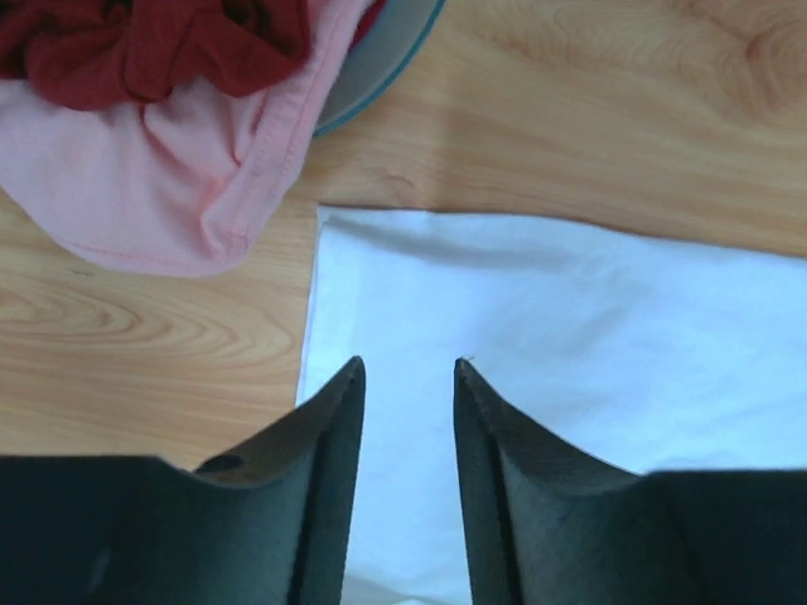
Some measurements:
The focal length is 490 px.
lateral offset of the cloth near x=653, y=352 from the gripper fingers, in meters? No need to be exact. It comes to 0.12 m to the right.
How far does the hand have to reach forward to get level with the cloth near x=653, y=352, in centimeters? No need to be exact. That'd be 6 cm.
